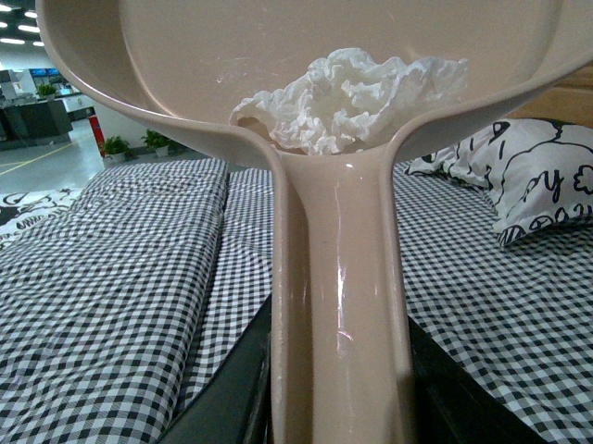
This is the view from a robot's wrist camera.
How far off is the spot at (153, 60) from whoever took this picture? approximately 17.6 centimeters
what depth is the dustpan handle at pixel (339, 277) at approximately 8.8 centimeters
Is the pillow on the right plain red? No, it's white with black line drawings.
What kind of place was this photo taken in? A bed inside a large indoor space.
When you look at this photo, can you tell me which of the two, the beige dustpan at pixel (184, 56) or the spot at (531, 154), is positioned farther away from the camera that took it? the spot at (531, 154)
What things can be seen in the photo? A beige dustpan, a crumpled white piece of material, checkered bedding, a patterned pillow, and some potted plants in the background.
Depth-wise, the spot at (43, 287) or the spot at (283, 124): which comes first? the spot at (283, 124)
